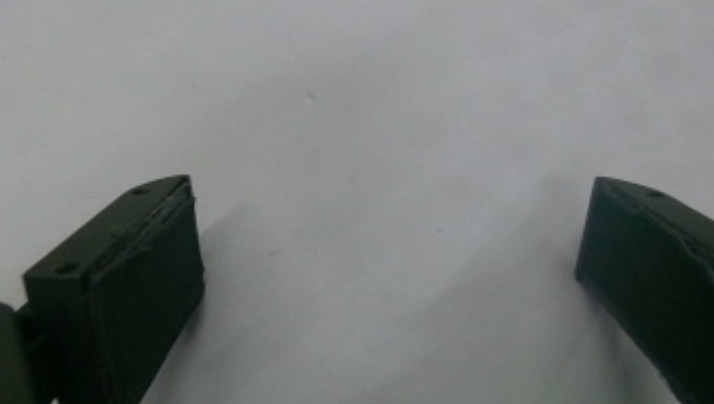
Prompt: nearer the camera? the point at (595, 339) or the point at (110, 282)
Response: The point at (110, 282).

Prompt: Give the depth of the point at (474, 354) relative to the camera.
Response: 9.6 cm.

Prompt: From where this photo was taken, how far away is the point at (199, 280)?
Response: 9.9 cm.

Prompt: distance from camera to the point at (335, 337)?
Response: 9.7 cm.

